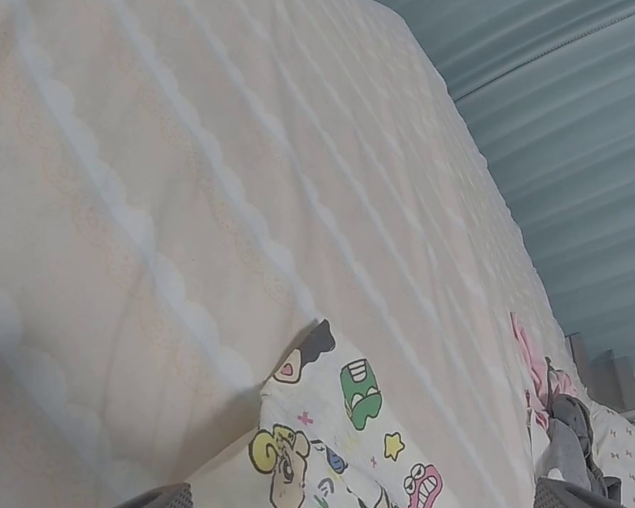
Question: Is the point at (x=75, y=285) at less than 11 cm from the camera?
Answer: nope

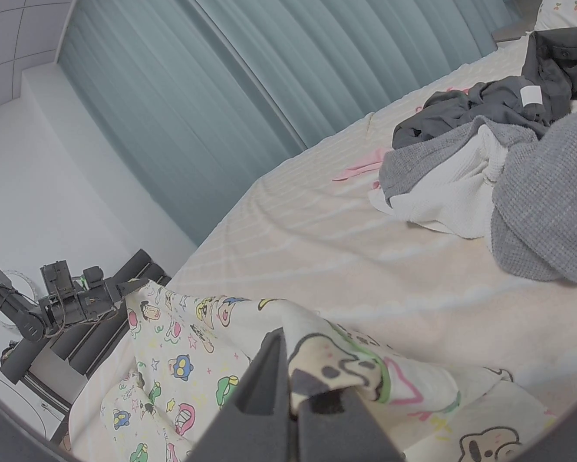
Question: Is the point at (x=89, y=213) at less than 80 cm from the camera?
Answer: nope

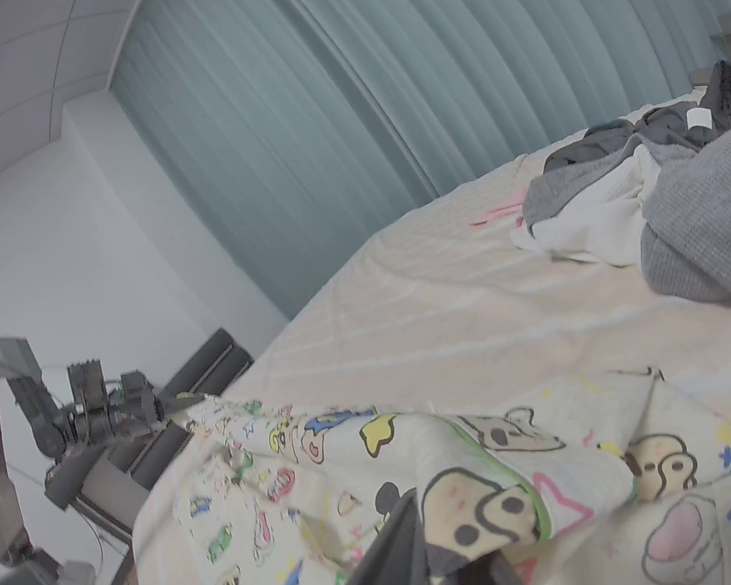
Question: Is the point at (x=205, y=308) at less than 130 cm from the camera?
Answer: nope

